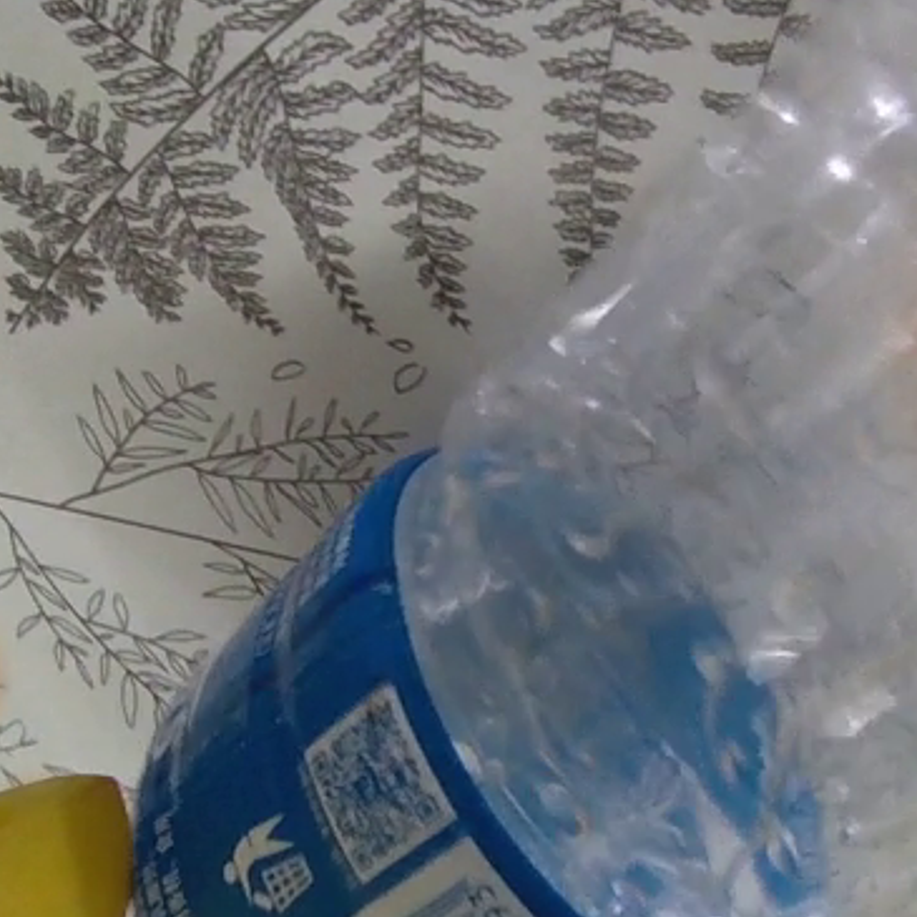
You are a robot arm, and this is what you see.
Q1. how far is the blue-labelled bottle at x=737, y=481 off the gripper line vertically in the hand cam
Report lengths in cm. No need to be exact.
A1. up 2

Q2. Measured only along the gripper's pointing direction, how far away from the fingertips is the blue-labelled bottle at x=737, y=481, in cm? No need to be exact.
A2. 3

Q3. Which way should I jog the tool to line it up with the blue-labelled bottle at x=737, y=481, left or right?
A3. right

